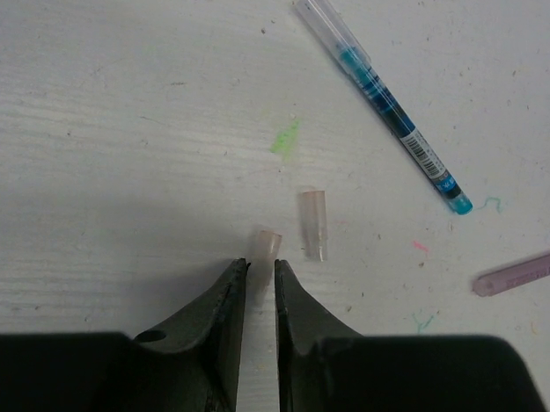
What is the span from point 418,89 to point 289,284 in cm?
13.5

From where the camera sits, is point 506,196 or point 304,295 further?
point 506,196

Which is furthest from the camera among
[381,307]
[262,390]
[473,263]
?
[473,263]

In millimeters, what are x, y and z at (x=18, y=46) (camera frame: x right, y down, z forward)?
(-91, -57, 123)

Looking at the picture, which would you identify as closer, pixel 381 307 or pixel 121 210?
pixel 121 210

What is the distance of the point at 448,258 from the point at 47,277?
0.196 meters

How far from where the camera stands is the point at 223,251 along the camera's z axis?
0.150 m

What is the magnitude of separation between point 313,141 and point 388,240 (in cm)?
6.6

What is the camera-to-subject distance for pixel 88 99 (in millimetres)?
131

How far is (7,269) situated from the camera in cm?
12.3

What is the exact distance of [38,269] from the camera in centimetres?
12.7

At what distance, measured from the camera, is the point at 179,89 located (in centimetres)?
14.2

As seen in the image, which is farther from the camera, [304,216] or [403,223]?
[403,223]

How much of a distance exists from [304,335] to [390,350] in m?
0.044

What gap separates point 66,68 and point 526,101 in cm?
25.2

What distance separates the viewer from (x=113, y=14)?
0.133 m

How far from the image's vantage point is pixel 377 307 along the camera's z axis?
0.178 metres

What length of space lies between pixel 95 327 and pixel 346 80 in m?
0.156

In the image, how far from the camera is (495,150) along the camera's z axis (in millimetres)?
205

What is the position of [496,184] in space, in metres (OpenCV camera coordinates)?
(0.135, -0.013, 0.205)

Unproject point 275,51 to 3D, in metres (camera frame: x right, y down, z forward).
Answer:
(0.000, -0.070, 0.155)

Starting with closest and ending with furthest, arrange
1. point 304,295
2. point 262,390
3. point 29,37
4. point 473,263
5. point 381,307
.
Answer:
point 304,295 → point 29,37 → point 262,390 → point 381,307 → point 473,263

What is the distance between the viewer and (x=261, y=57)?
0.503 feet
